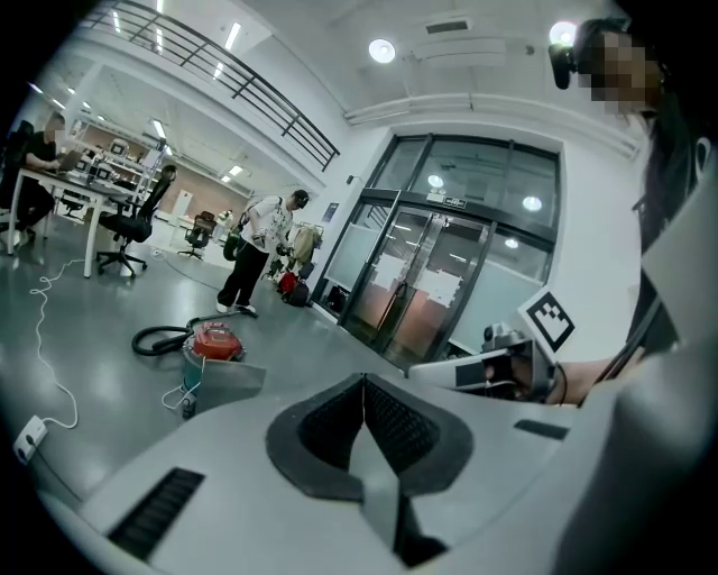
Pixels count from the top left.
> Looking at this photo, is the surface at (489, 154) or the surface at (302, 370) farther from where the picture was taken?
surface at (489, 154)
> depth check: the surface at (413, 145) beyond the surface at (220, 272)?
Yes.
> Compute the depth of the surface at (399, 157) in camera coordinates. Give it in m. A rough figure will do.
3.3
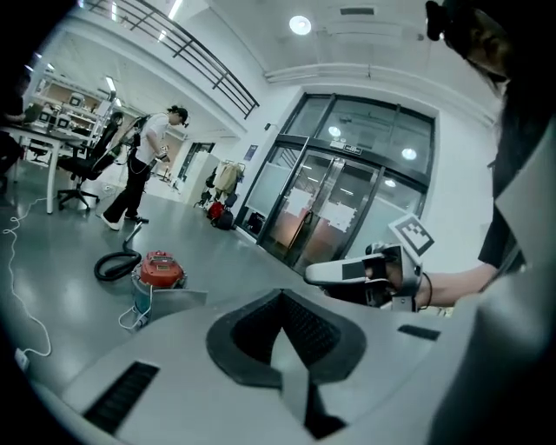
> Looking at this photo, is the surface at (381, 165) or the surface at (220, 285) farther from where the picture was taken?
surface at (381, 165)
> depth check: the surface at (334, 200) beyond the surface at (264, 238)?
No.
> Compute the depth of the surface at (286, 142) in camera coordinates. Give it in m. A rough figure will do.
3.0
